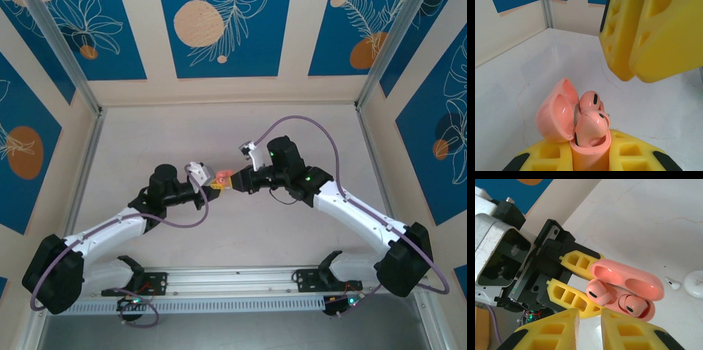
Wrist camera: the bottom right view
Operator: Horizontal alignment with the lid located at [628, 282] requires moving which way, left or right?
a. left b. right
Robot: b
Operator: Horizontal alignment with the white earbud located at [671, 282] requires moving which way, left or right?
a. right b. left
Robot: a
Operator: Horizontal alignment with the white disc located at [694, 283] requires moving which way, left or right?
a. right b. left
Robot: a
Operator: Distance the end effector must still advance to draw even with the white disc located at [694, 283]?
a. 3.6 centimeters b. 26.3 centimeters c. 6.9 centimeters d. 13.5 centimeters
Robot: d
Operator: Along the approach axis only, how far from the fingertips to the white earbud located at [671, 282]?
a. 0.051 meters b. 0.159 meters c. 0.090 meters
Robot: b
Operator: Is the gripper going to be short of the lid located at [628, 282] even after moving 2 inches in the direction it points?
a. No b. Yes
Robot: a
